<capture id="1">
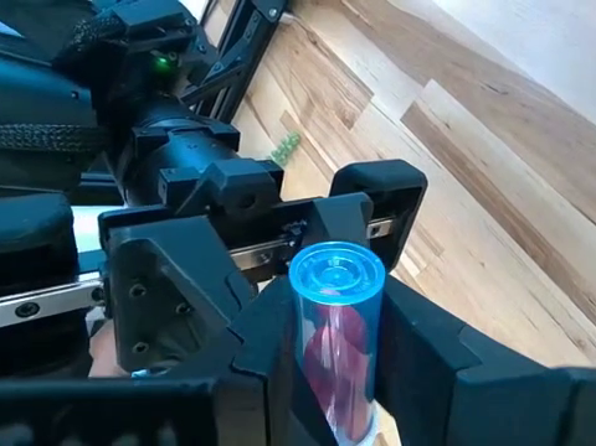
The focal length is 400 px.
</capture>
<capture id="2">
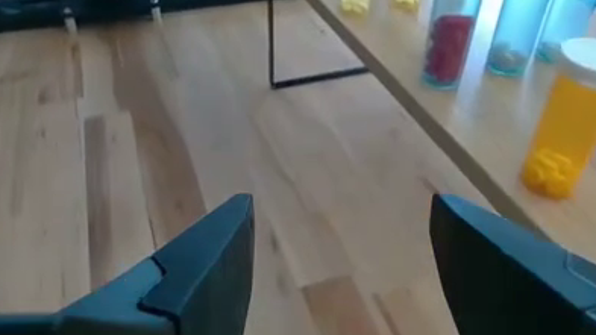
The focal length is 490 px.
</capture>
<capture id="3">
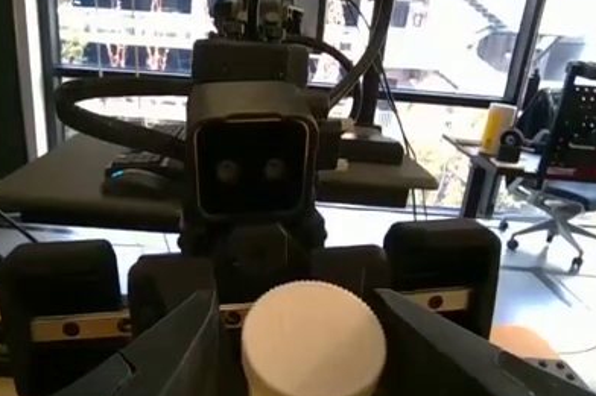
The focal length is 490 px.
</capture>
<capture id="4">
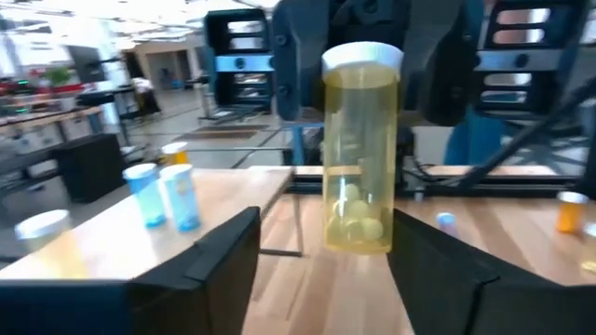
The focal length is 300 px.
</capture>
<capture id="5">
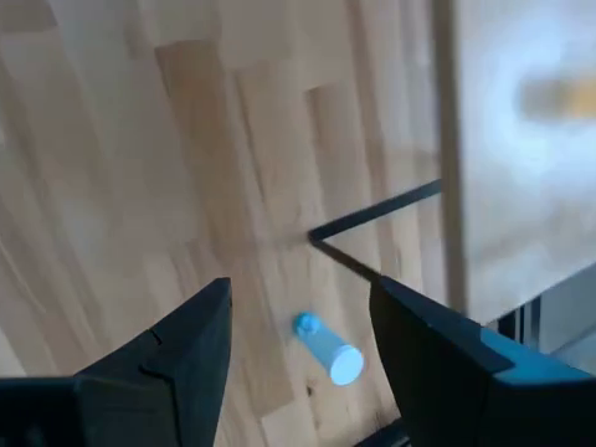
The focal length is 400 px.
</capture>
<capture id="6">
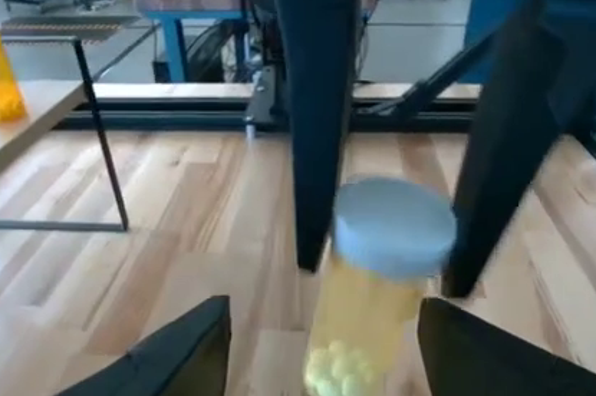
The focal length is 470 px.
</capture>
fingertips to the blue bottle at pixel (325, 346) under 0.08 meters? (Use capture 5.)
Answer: no
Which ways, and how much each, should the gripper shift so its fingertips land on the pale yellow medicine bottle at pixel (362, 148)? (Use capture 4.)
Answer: Travel 0.011 meters to the right, 0.027 meters up and 0.002 meters forward.
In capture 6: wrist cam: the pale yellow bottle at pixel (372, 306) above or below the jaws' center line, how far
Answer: Looks like 0.005 meters up.
